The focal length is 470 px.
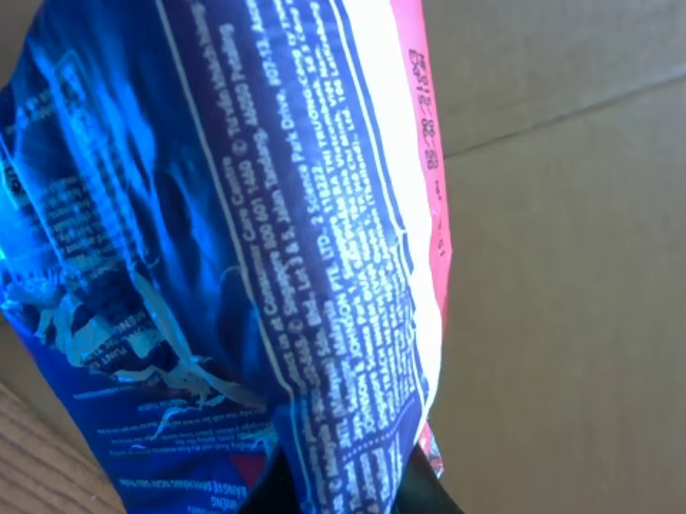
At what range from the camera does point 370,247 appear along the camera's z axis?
2.60 inches

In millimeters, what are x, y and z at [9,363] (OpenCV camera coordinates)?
(-181, 58, 251)

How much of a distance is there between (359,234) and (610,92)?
0.641ft

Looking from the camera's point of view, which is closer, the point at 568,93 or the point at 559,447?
the point at 568,93

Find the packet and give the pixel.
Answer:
(223, 257)

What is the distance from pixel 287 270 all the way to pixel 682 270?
274mm

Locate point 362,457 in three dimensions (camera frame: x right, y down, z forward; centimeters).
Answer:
(0.3, 2.8, 6.5)

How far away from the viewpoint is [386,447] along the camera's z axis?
66mm

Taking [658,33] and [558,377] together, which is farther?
[558,377]

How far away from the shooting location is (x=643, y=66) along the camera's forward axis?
199mm

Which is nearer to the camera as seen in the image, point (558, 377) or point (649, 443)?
point (558, 377)

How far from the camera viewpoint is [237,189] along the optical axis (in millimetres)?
61

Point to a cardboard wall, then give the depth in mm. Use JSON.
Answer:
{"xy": [609, 257], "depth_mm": 249}

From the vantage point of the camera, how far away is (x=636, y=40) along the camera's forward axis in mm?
194

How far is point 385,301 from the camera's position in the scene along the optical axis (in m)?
0.067

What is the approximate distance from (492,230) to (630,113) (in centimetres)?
8.1

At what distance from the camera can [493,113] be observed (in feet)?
0.687

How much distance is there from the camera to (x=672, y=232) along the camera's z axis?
9.49 inches

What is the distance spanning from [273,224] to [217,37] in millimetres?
24
